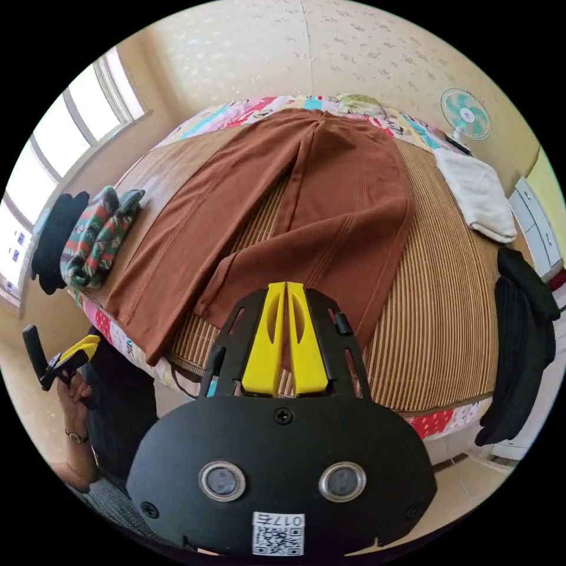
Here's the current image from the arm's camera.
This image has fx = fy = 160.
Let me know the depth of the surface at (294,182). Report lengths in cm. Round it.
27 centimeters
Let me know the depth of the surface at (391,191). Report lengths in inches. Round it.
10 inches
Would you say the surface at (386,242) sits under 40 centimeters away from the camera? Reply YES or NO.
YES
